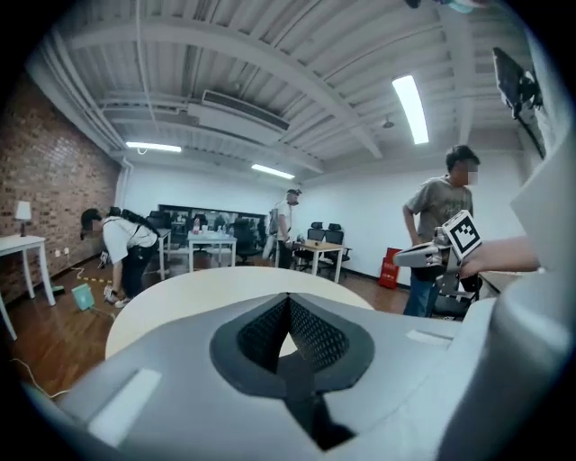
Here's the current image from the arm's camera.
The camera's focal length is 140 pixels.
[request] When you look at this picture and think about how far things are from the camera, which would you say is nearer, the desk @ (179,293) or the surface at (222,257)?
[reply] the desk @ (179,293)
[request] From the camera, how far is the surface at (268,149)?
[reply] around 270 centimeters
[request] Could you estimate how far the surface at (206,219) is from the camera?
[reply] around 377 centimeters
